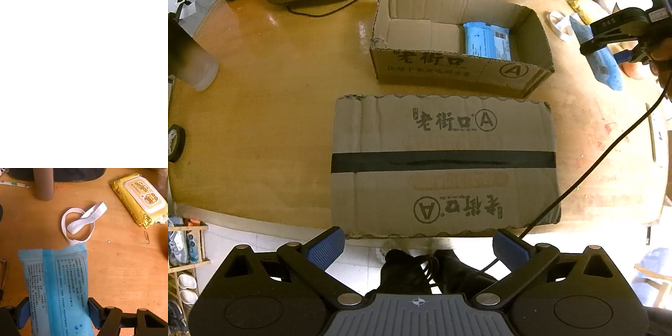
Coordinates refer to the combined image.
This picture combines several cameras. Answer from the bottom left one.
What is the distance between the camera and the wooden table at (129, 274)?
0.270 meters
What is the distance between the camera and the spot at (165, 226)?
0.325 meters
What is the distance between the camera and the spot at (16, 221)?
0.272 meters
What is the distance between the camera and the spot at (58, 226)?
0.280 meters
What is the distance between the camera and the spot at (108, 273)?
0.264 meters
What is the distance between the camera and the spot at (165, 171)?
0.414 meters
